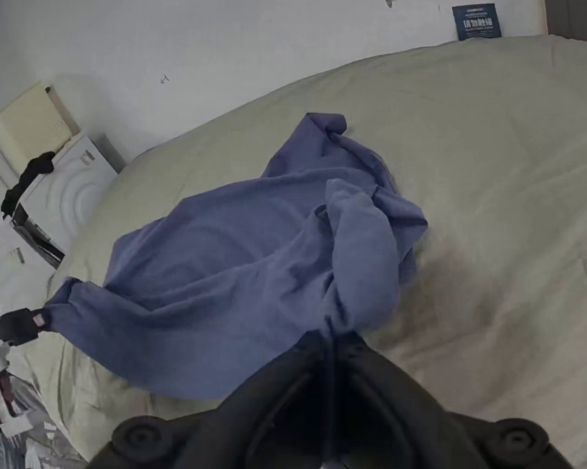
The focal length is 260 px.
Query: Say whether the surface at (503,371) sits closer to the lens than the surface at (375,65) does.
A. No
B. Yes
Result: B.
Query: What's the distance to the surface at (366,10) from the camera position?
A. 64.6 centimetres
B. 136.5 centimetres
Result: A.
Query: Say which is nearer to the lens: the surface at (385,85) or the surface at (139,184).
A. the surface at (385,85)
B. the surface at (139,184)
Result: A.
